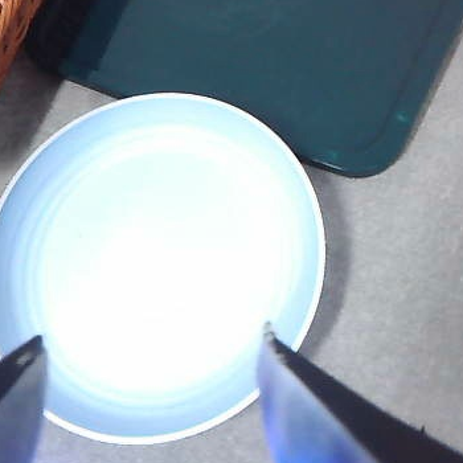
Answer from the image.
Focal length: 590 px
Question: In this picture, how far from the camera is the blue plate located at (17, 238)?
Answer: 37.7 cm

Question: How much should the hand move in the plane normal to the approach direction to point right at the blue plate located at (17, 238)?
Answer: left: 8.5 cm and down: 6.6 cm

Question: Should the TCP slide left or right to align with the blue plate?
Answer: left

